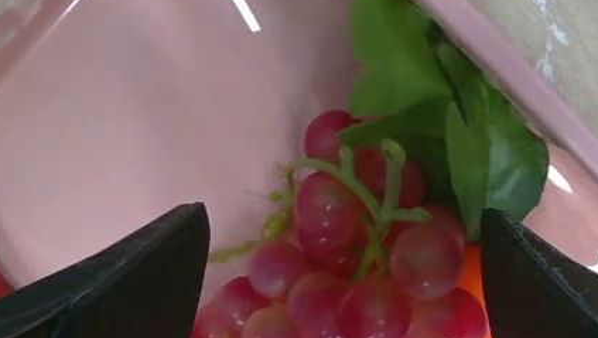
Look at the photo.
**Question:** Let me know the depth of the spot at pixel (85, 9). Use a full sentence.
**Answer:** From the viewpoint of this photo, the spot at pixel (85, 9) is 19 cm away.

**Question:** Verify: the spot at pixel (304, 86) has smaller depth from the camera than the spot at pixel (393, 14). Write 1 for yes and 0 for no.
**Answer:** 0

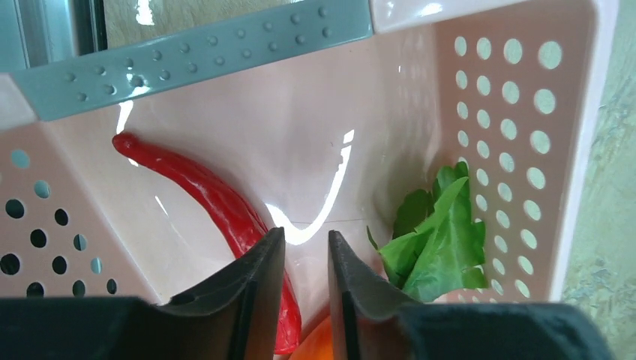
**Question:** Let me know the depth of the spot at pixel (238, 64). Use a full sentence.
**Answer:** From the viewpoint of this photo, the spot at pixel (238, 64) is 7 cm away.

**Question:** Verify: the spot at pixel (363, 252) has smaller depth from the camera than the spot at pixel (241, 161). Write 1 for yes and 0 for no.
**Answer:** 0

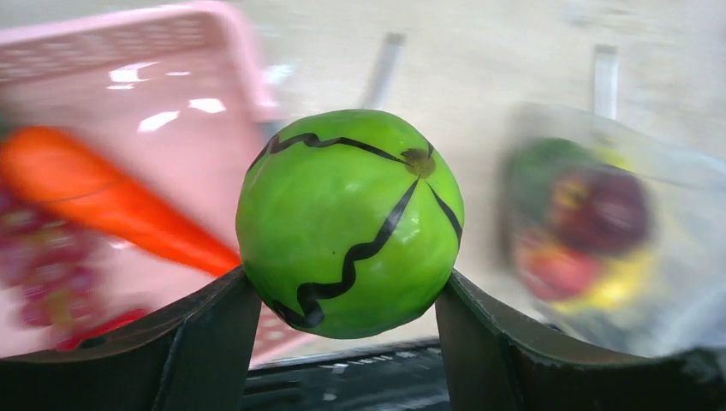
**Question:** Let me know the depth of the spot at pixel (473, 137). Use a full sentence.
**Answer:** From the viewpoint of this photo, the spot at pixel (473, 137) is 37 cm away.

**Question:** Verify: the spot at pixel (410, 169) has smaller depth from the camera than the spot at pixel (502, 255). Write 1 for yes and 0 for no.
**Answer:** 1

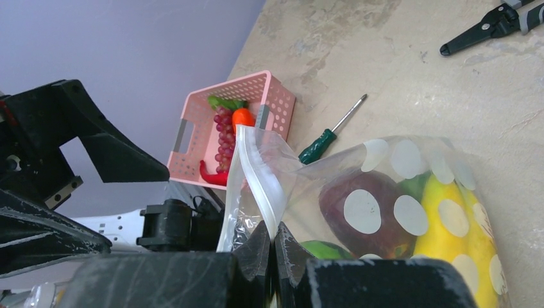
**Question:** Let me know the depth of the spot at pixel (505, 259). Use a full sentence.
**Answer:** From the viewpoint of this photo, the spot at pixel (505, 259) is 26 cm away.

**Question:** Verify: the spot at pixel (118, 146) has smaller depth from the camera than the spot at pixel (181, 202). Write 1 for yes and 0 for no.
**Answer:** 1

